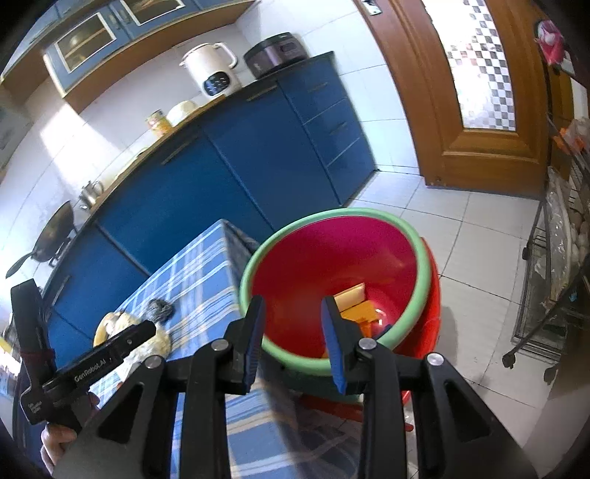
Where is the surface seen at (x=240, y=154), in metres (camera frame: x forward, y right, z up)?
(0.764, -0.192, 0.324)

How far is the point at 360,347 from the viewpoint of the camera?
76mm

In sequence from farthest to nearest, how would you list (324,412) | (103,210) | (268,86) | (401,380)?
(268,86) > (103,210) > (324,412) > (401,380)

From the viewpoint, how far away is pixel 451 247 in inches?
28.99

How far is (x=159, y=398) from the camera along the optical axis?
52mm

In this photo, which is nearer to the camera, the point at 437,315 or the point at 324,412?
the point at 437,315

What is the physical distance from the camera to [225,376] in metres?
0.07

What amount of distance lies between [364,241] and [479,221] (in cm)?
76.5

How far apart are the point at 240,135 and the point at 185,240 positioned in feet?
1.39

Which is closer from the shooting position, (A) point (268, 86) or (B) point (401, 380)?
(B) point (401, 380)

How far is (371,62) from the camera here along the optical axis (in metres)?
0.76

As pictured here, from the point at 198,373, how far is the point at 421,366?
8.1 cm

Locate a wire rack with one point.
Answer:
(538, 345)

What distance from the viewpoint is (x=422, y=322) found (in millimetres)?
222

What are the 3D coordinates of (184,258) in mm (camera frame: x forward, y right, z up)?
(470, -246, -34)

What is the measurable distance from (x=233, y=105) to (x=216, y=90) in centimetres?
17.5

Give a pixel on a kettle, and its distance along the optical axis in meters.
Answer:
(212, 72), 0.681 meters

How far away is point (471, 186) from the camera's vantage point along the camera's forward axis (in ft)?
2.62

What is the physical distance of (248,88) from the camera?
2.271ft
